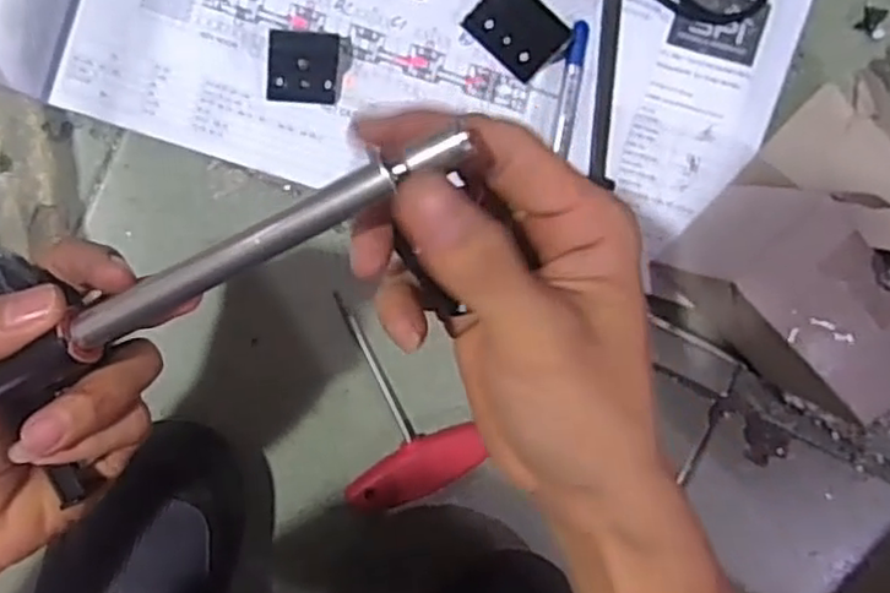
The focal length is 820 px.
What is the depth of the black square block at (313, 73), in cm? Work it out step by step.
Edge pixels: (266, 64), (350, 64)
True size ≈ 4.8 cm
Apparent size = 350 − 266 = 84 px
Distance = focal length × true size ÷ apparent size = 820 × 4.8 ÷ 84 = 46.9 cm
